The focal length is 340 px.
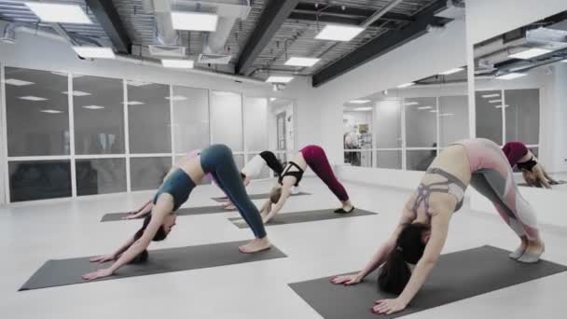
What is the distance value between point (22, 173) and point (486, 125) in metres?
8.81

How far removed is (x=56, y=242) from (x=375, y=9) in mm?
6151

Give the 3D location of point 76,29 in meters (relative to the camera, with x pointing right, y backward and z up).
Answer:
(-4.25, -6.91, 2.67)

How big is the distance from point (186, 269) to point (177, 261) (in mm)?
243

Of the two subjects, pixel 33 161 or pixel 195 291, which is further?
pixel 33 161

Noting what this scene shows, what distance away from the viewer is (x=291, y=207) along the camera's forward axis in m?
5.99

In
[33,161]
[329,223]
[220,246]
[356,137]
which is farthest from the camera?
[356,137]

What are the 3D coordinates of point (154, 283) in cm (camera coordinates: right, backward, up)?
(-101, -263, -97)

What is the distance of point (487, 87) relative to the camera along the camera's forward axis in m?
4.99

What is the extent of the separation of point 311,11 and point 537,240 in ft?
16.3

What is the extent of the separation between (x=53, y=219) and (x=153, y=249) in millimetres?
2842

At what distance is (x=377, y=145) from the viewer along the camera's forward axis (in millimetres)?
9570

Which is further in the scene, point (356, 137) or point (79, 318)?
point (356, 137)

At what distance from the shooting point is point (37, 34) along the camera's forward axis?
641 cm

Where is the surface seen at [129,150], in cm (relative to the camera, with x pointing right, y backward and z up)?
(-388, -847, 22)

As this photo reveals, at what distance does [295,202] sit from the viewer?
650 cm

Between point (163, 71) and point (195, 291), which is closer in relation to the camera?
point (195, 291)

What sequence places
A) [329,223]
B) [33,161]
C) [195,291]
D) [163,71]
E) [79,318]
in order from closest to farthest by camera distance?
[79,318] < [195,291] < [329,223] < [33,161] < [163,71]

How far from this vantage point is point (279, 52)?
9047 mm

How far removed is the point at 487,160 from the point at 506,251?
4.14 feet

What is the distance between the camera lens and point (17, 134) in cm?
701

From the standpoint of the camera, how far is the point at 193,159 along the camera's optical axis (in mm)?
3051

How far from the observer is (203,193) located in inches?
328
